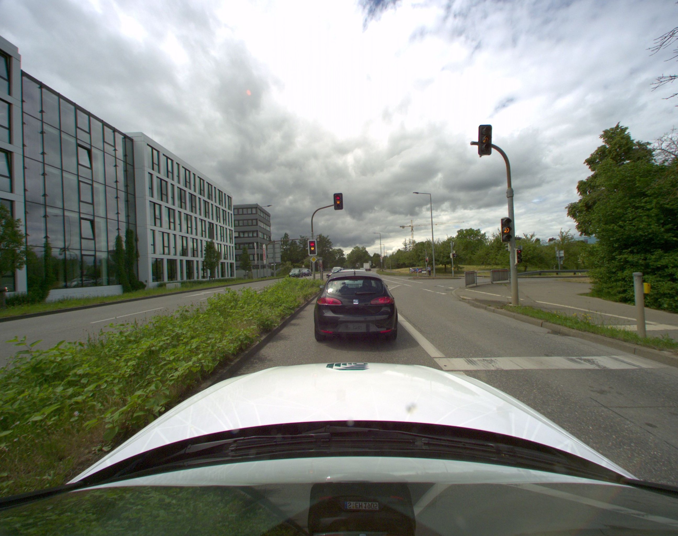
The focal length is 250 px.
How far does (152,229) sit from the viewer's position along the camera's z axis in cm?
3154

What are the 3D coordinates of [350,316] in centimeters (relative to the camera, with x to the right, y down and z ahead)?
(14, 94, 479)

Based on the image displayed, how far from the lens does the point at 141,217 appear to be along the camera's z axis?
30.6 m

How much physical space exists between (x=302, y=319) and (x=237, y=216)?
242 ft

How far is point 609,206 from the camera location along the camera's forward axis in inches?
406

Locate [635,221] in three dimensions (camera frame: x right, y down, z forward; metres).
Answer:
(10.85, -1.67, 9.44)

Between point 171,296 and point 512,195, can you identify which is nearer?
point 512,195

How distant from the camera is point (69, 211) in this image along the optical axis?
23.2 metres

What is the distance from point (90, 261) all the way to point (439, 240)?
55276 mm

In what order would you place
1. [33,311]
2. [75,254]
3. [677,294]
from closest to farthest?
[677,294] → [33,311] → [75,254]

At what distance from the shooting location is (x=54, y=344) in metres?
5.65

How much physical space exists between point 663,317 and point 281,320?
10.7 m

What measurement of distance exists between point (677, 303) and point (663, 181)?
406 cm

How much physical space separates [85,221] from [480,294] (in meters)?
34.9

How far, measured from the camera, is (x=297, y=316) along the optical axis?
317 inches

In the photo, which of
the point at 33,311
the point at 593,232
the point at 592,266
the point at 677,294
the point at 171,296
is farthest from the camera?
the point at 171,296

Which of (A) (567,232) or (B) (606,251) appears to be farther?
(A) (567,232)

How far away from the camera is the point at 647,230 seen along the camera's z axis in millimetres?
8316

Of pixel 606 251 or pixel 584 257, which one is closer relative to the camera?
pixel 606 251

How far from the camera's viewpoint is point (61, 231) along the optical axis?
26.8 metres

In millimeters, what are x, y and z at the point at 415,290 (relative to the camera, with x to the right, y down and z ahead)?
(4768, 1551, 16840)

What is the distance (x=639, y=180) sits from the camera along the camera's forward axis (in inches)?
353

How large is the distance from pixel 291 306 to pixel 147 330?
12.6ft
